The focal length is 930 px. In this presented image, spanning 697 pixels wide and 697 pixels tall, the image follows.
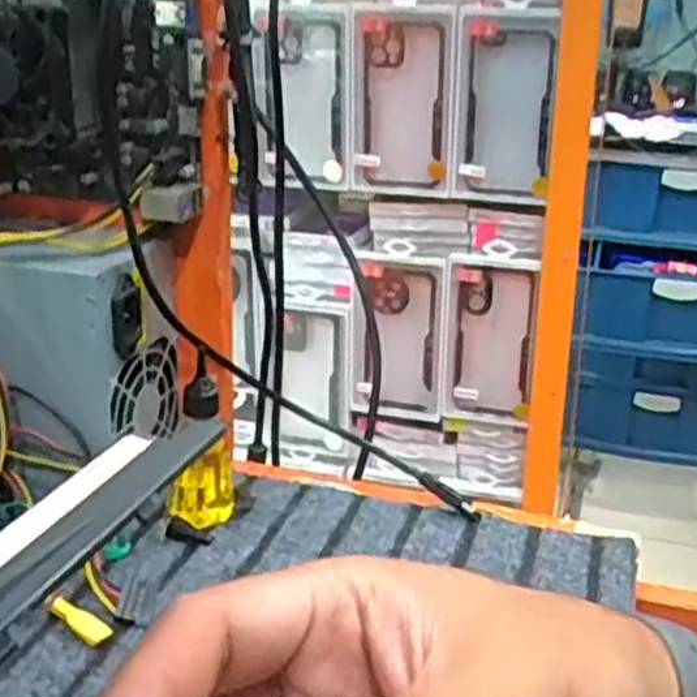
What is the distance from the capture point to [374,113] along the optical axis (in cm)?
97.1

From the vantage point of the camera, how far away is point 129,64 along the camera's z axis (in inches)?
20.47

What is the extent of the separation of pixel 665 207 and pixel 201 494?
1.789 m

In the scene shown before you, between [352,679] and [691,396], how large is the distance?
7.184 ft

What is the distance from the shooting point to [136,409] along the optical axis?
1.760ft

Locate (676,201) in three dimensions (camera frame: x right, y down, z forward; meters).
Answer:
(0.746, -0.334, 2.088)

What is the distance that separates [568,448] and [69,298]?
1.945m

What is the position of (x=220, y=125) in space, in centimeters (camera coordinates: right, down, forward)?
(-7.2, -12.5, 52.4)

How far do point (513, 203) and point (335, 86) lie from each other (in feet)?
0.724

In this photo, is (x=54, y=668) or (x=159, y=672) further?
(x=54, y=668)

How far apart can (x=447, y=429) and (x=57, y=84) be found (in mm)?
695

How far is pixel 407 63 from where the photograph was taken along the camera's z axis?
946 mm

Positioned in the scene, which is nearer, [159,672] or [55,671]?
[159,672]

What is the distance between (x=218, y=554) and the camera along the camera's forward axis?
506 mm

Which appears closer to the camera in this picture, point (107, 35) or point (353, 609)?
point (353, 609)

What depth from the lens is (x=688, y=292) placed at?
76.31 inches

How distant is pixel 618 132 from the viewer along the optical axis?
6.534 feet

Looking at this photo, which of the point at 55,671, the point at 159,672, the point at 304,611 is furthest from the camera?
the point at 55,671

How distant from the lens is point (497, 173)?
969 mm

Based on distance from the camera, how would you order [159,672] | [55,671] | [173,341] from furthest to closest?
[173,341] → [55,671] → [159,672]

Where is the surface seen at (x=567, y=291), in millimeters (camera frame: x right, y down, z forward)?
(228, -60, 966)

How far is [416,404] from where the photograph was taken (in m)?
1.076

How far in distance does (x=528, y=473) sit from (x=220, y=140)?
0.682 meters
